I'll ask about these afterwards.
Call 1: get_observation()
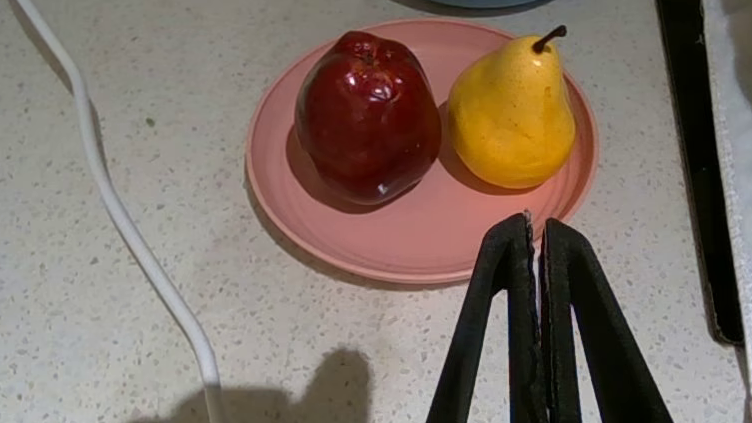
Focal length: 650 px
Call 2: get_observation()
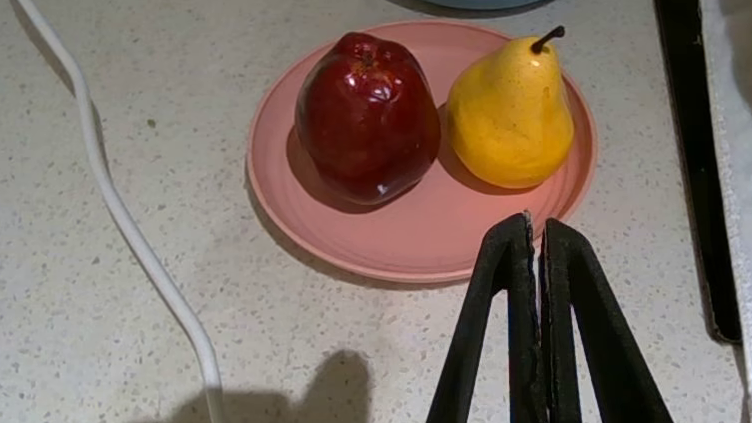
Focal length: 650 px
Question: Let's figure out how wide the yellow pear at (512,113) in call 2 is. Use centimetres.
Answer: ~6.3 centimetres

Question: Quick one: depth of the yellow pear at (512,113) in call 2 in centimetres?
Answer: ~31.6 centimetres

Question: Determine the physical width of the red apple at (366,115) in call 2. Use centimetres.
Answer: ~6.6 centimetres

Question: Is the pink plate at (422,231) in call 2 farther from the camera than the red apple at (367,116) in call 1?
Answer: Yes

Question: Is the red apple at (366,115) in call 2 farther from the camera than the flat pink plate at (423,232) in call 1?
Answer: No

